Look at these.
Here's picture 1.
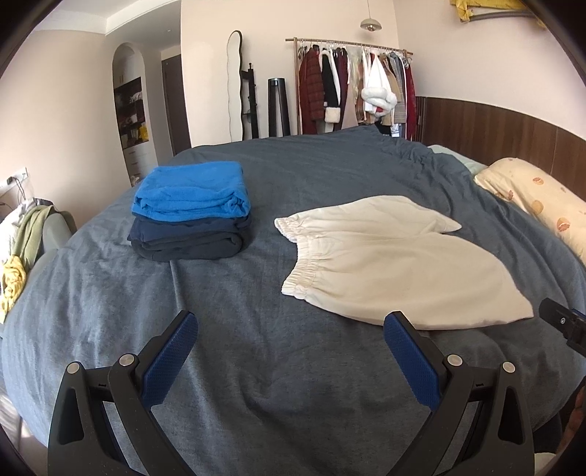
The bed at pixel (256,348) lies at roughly 0.24m from the camera.
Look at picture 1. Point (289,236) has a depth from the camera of 0.42m.
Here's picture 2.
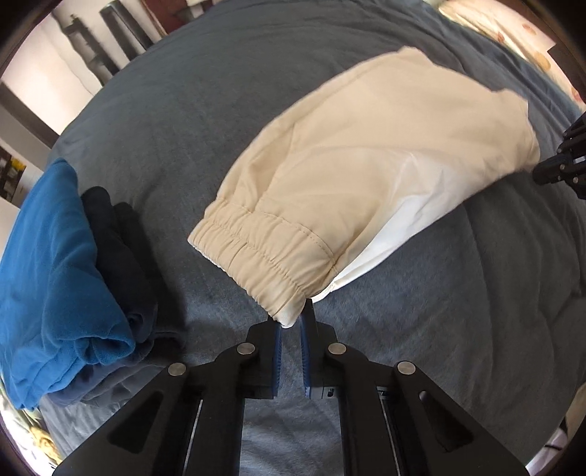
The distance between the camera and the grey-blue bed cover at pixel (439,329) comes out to 0.13m.
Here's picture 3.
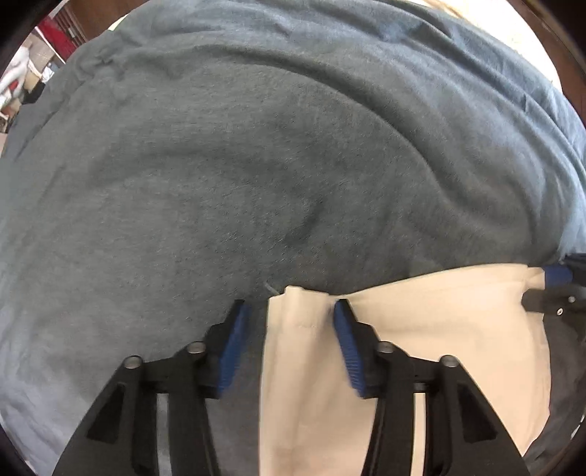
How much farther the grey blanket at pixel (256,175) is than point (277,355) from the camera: 0.03m.
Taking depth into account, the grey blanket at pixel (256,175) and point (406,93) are 0.14m apart.
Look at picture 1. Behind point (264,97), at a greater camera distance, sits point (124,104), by 0.78m.
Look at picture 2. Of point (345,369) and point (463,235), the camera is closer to point (345,369).
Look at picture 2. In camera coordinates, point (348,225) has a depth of 0.12m.
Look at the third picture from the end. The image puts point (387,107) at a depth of 1.33m.
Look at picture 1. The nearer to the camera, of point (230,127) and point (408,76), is point (408,76).
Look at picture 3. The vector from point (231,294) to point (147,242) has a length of 0.06m.
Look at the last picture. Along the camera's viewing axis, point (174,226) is 0.12m out.
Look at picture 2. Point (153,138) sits 0.27m from the camera.
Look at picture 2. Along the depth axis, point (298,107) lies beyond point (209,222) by 0.04m.
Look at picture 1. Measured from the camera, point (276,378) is 0.20m away.
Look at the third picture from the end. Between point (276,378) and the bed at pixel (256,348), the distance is 0.05m.
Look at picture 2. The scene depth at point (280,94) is 0.23m.
